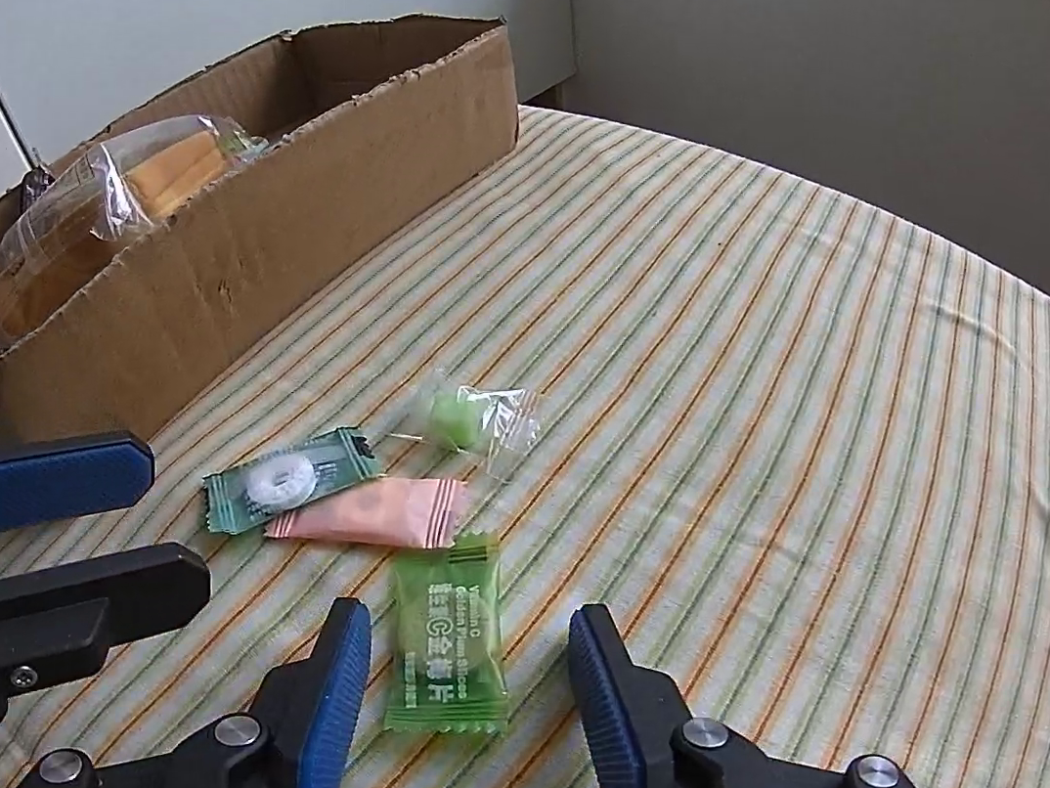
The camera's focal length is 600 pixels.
Were the striped cloth @ 853,484 exchanged with an item placed at the very middle of the picture, in which direction, left or right, would the striped cloth @ 853,484 be carried? Format: JSON
=> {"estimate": "left"}
Which edge of the photo, left or right, is the striped cloth @ 853,484 farther from? Format: JSON
=> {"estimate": "left"}
